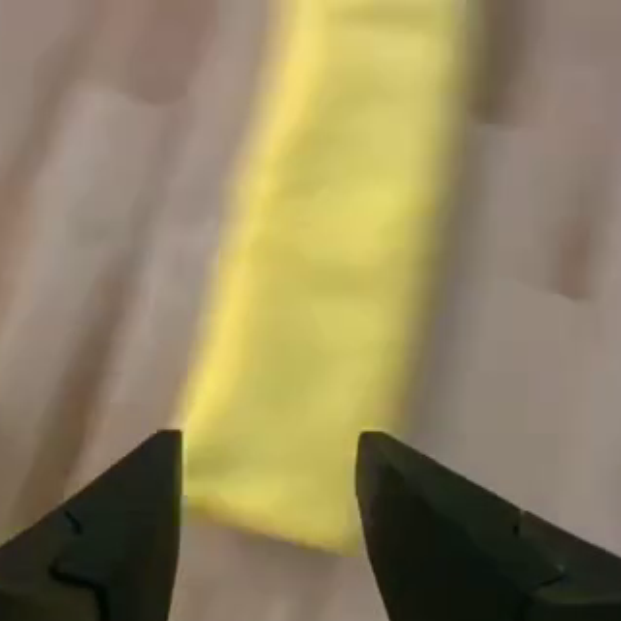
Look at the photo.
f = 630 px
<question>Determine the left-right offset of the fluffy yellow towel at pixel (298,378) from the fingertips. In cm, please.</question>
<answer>Right 1.6 cm</answer>
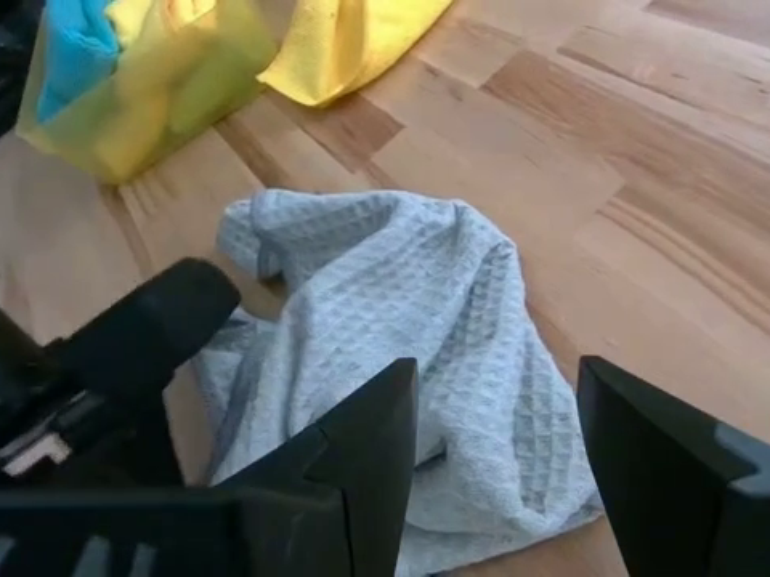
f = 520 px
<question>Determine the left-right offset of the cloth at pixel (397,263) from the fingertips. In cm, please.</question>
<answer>Left 3.4 cm</answer>
